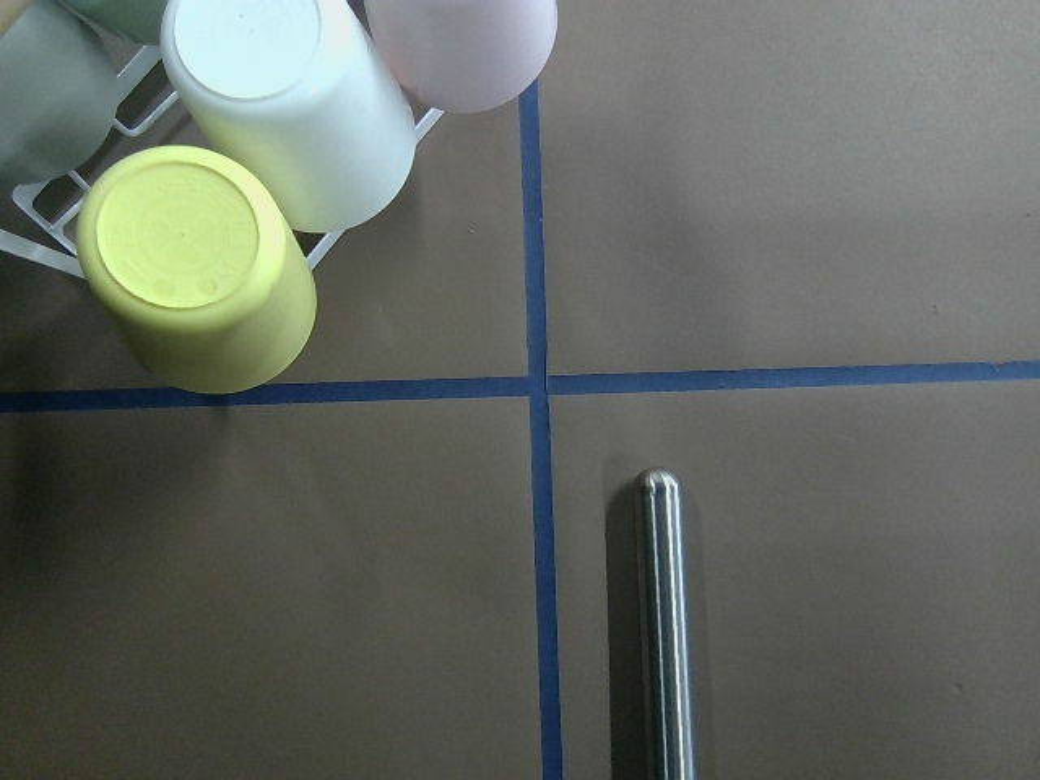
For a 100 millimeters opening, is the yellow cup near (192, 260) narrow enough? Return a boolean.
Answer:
True
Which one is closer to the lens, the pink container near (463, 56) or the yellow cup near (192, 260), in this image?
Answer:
The yellow cup.
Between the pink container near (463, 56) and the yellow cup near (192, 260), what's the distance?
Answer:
122 millimeters.
